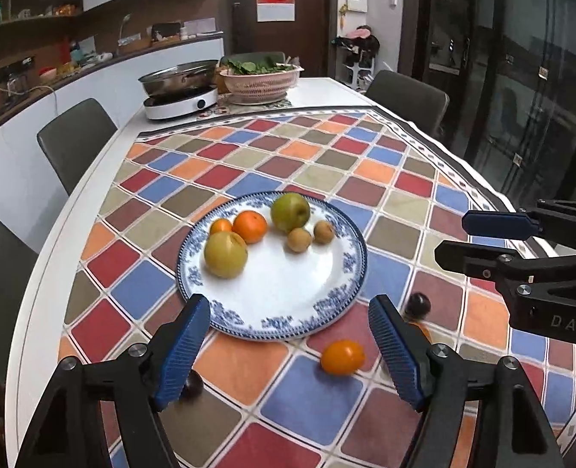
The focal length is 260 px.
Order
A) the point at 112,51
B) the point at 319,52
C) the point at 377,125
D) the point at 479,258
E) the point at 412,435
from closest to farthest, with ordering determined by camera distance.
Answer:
the point at 479,258, the point at 412,435, the point at 377,125, the point at 112,51, the point at 319,52

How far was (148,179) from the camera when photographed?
0.449 m

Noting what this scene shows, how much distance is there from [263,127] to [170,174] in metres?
0.258

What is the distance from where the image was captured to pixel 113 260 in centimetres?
30.4

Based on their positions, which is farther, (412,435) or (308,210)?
(308,210)

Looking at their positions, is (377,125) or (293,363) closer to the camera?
(293,363)

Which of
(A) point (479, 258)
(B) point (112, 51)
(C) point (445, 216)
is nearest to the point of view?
(A) point (479, 258)

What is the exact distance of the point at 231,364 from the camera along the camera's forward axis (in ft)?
0.711

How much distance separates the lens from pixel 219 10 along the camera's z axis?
1444 mm

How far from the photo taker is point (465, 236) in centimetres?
32.9

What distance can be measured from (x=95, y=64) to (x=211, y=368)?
216.4 cm

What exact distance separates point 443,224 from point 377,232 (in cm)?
11.7

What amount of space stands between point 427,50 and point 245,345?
84.15 inches

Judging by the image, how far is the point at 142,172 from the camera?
0.468m

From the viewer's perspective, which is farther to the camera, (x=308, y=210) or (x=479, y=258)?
(x=308, y=210)

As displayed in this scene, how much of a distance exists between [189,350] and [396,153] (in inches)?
21.20

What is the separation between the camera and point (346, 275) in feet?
0.900

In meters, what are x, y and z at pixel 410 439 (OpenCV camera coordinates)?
(0.104, 0.176, 0.156)

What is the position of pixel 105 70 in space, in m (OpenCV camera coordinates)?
(-1.296, -1.153, 1.256)

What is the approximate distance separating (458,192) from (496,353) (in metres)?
0.312

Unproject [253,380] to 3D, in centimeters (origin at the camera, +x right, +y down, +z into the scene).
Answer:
(-3.0, 13.0, 20.6)

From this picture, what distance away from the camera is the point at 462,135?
1318 mm

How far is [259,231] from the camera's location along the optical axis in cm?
30.9
